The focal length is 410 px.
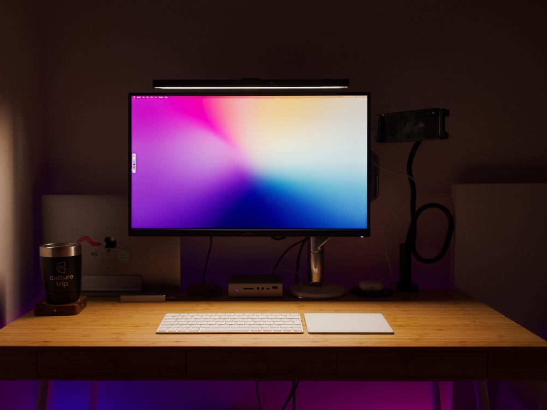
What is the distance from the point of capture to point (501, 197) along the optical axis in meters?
1.44

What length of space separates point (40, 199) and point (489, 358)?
1.44m

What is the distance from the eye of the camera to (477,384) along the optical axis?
1057 millimetres

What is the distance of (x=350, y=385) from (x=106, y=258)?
1.01 meters

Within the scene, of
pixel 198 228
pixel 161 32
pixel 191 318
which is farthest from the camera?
pixel 161 32

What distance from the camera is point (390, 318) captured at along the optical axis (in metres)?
1.11

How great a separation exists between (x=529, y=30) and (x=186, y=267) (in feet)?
4.99

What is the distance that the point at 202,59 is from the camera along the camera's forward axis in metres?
1.51

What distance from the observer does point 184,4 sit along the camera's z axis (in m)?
1.50

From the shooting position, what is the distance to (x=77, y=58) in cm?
150

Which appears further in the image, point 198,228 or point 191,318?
point 198,228

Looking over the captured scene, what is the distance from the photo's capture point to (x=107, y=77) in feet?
4.95

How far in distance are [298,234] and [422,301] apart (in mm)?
431

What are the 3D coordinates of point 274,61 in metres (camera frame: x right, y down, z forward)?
(0.00, -0.53, 1.52)

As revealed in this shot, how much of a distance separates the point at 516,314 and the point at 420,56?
0.98 meters

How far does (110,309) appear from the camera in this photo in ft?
3.85

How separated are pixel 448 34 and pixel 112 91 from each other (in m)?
1.24

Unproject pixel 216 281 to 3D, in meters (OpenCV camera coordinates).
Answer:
(-0.22, 0.29, 1.56)

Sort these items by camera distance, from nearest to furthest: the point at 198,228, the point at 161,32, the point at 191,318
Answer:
the point at 191,318 → the point at 198,228 → the point at 161,32

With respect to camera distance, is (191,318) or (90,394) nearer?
(191,318)

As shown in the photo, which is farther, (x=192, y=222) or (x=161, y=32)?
(x=161, y=32)

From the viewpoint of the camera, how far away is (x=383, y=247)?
1.56m

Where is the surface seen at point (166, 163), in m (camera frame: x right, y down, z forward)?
(-0.33, -0.13, 1.25)
